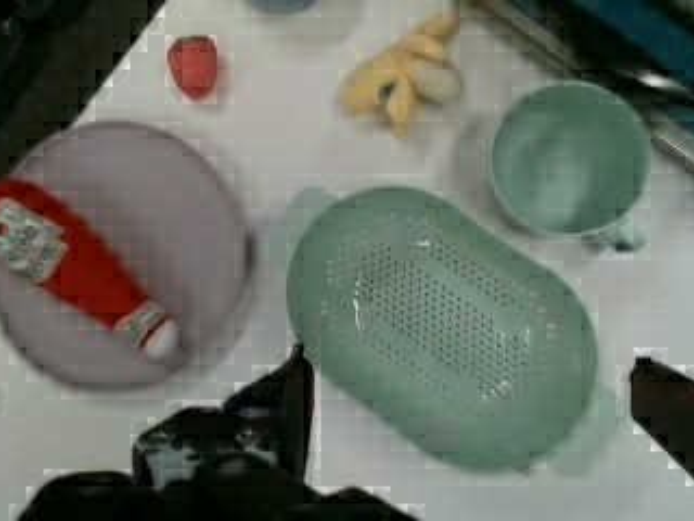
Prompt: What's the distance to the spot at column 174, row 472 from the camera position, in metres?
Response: 0.103 metres

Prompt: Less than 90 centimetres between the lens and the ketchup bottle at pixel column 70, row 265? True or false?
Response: true

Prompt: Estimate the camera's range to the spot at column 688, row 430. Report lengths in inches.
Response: 5.8 inches

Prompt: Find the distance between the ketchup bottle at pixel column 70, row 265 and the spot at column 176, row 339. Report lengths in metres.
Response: 0.107 metres

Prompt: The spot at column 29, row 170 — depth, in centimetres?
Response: 55.8 centimetres

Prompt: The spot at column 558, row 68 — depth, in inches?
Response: 23.2 inches

